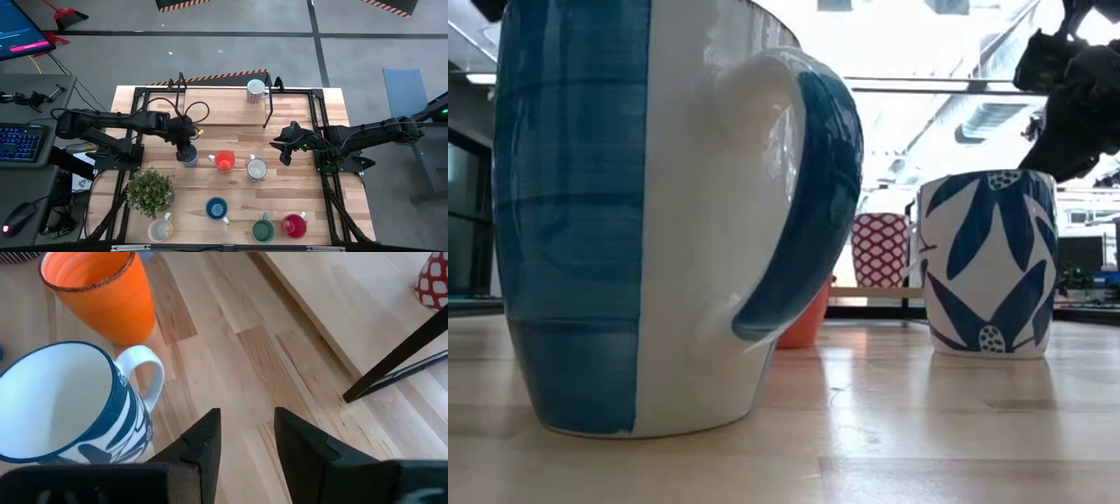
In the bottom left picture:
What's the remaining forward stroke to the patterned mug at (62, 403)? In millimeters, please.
Something like 64 millimeters.
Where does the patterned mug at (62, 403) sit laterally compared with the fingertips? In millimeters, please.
Maybe 141 millimeters to the left.
